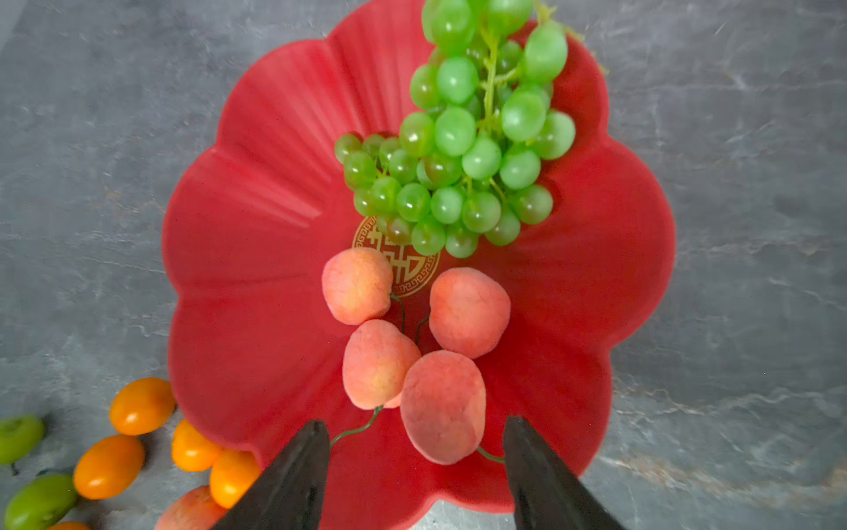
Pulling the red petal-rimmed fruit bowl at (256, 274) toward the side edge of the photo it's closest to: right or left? left
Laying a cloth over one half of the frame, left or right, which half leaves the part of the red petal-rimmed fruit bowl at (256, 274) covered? left
